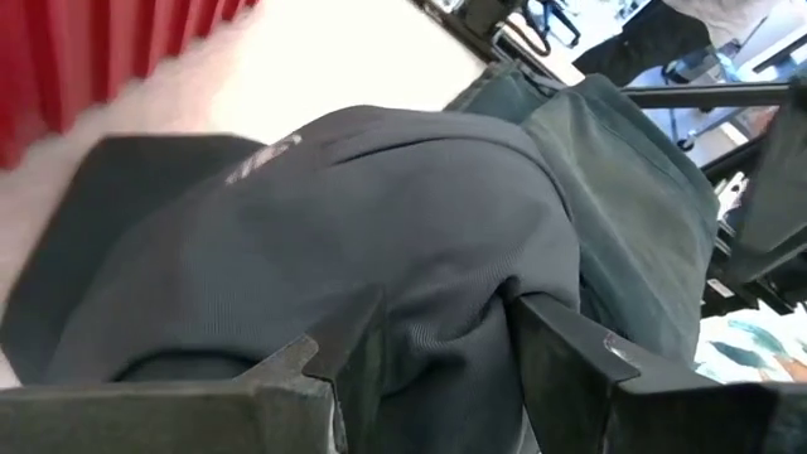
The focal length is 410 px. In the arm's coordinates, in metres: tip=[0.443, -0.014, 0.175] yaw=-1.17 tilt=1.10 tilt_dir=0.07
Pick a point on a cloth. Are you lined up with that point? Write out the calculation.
Cloth: at (637, 189)
Where the gripper would land if lowered straight down: (445, 302)
Gap right in the picture ~ 0.274 m
Gap up in the picture ~ 0.215 m
Picture right, in the arm's axes = (cos(yaw), sin(yaw)) = (cos(-1.17), sin(-1.17)) = (0.390, -0.921)
Picture up, in the arm's axes = (-sin(yaw), cos(yaw)) = (0.921, 0.390)
Move = gap right * picture right + gap up * picture up = 0.274 * (0.390, -0.921) + 0.215 * (0.921, 0.390) = (0.305, -0.169) m
Target = tip + move = (0.443, -0.014) + (0.305, -0.169) = (0.748, -0.183) m
Distance to move = sqrt(0.305**2 + (-0.169)**2) = 0.349 m
Lined up (within 0.02 m)? 0.349 >= 0.02, so no
